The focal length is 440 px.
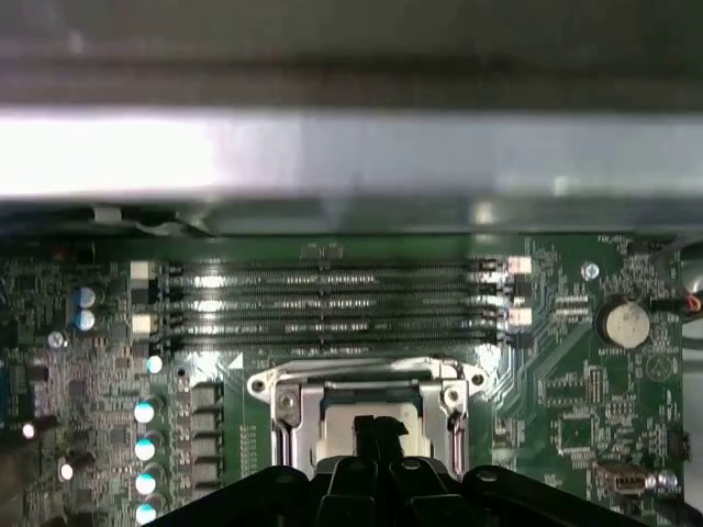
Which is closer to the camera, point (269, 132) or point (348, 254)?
point (269, 132)

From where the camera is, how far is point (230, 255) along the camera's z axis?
0.599 feet

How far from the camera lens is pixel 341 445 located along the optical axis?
0.180 m

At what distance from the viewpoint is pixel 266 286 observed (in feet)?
0.601

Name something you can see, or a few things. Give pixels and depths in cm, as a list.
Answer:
- chip [341,429]: 17.8 cm

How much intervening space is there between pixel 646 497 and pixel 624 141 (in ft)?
0.733

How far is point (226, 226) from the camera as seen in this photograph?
0.169m

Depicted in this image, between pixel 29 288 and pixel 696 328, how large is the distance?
30.7 centimetres

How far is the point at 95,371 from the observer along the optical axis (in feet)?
0.592

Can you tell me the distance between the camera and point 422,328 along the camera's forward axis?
0.612 ft

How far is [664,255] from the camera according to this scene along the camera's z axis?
195 mm

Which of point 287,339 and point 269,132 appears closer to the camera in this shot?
point 269,132

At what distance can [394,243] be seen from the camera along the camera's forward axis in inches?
7.35

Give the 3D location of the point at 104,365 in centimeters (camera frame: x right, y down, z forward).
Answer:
(-10.2, 4.0, 18.1)

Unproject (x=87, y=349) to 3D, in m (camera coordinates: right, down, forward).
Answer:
(-0.109, 0.034, 0.180)

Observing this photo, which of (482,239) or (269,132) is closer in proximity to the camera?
(269,132)

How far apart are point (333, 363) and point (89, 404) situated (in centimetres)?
10.3

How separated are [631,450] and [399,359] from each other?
0.377 feet
